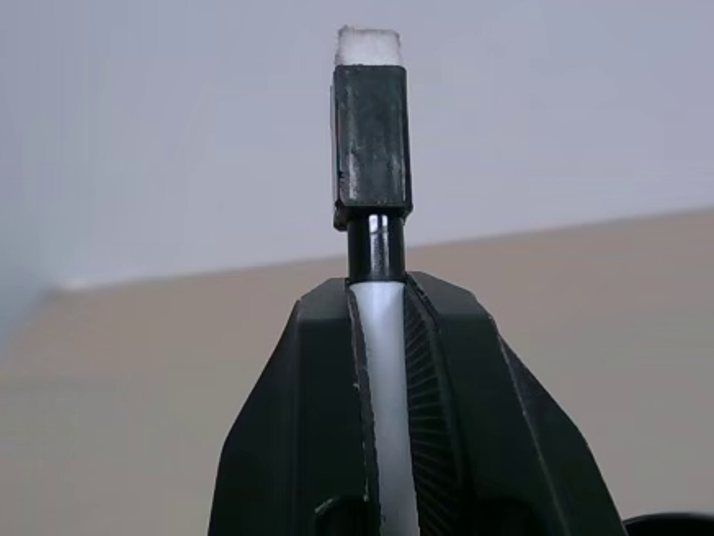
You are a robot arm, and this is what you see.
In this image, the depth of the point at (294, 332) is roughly 77 mm.
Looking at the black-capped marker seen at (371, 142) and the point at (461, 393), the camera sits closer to the point at (461, 393).
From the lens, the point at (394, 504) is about 83 mm away.
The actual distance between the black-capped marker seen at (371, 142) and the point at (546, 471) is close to 61 mm.
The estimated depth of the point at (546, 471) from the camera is 62 mm.
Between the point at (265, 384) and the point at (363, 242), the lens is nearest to the point at (265, 384).
